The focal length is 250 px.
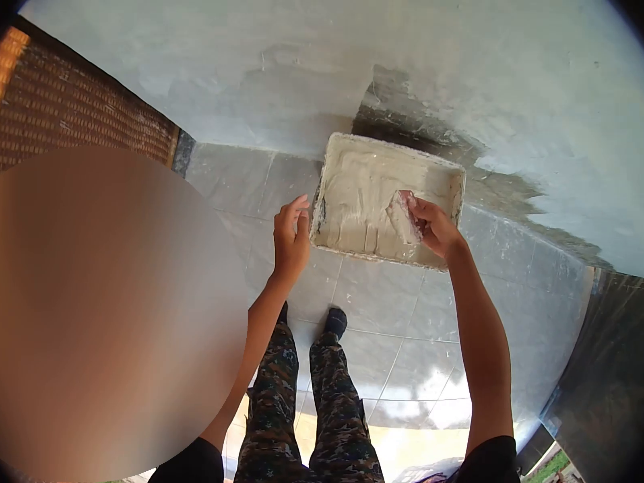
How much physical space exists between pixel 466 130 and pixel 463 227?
77.0 cm

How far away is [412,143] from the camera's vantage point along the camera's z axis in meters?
0.621

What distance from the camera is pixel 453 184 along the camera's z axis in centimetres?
59.8

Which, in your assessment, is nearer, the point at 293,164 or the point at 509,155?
the point at 509,155

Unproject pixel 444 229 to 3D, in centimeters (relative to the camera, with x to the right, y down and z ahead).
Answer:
(21.5, -2.2, 39.6)

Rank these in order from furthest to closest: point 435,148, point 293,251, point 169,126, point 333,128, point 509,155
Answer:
1. point 169,126
2. point 333,128
3. point 435,148
4. point 509,155
5. point 293,251

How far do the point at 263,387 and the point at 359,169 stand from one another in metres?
0.687

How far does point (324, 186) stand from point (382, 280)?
2.129ft

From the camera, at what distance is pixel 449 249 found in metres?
0.397

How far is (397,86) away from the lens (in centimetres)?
38.9

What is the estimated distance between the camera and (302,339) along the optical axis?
1.122m

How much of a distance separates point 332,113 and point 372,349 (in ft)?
3.322

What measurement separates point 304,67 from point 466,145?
0.431 metres

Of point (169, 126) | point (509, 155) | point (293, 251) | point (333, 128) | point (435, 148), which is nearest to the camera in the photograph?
point (293, 251)

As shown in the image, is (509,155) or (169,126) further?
(169,126)

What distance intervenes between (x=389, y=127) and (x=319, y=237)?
337 millimetres

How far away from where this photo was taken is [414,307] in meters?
1.100

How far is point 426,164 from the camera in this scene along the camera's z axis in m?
0.579

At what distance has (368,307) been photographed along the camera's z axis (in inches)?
42.81

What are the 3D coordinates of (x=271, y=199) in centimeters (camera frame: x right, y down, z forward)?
(-21.8, -18.3, 104.3)

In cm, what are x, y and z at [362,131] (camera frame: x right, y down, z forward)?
(11.4, -31.0, 64.1)

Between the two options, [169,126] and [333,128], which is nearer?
[333,128]

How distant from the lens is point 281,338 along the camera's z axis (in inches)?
37.26
